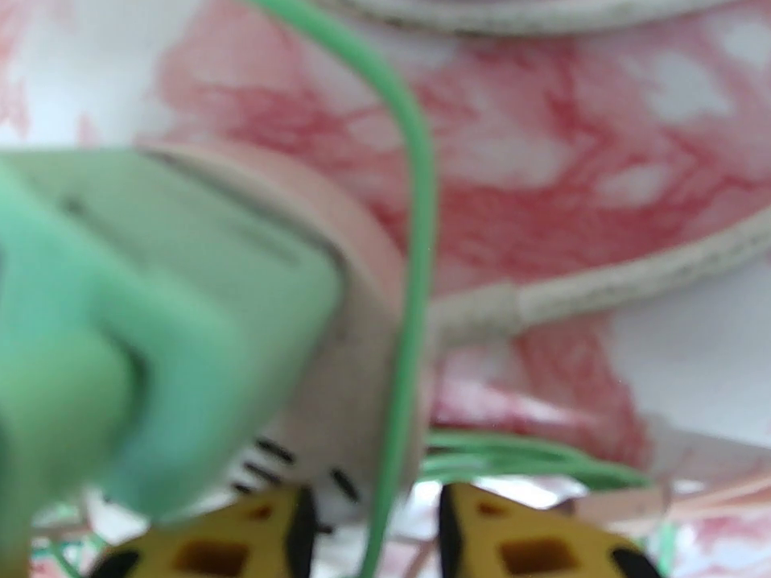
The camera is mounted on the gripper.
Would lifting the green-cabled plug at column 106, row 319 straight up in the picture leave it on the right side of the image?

no

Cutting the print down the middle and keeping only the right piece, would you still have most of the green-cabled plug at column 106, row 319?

no

